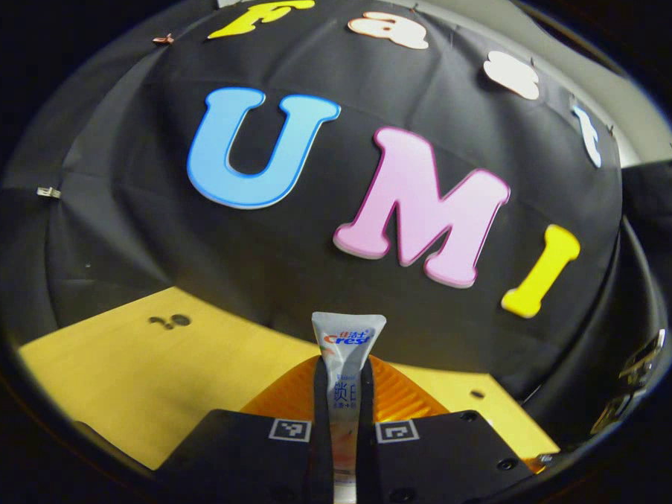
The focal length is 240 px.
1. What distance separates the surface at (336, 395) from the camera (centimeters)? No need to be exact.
It's about 10cm away.
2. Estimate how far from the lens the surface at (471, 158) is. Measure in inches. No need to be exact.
That's 17in.
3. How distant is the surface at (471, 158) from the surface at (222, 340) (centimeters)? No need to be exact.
My estimate is 76cm.
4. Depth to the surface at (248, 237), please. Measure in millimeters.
Roughly 516mm from the viewpoint.
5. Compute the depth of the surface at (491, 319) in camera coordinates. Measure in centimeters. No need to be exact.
That's 54cm.
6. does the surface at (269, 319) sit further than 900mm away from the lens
no
